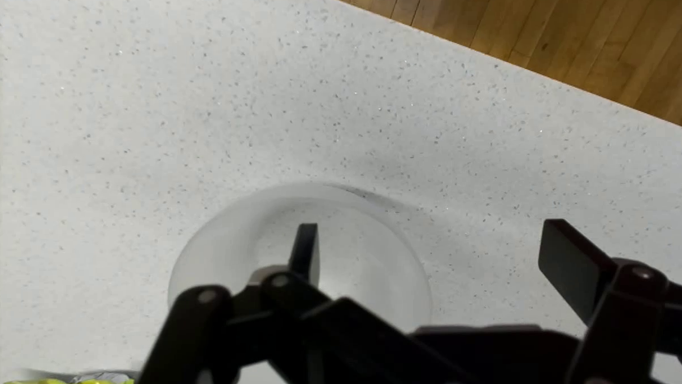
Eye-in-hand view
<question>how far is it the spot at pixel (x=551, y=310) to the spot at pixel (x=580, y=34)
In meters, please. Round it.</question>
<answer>1.02</answer>
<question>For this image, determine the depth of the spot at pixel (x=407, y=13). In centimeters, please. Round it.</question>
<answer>112</answer>
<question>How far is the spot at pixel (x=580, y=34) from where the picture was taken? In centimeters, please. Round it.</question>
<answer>114</answer>
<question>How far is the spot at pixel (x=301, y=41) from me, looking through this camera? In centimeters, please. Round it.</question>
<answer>32</answer>
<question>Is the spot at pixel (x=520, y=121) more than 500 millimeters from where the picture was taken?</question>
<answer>No.</answer>
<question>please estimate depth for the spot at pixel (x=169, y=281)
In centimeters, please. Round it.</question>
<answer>41</answer>
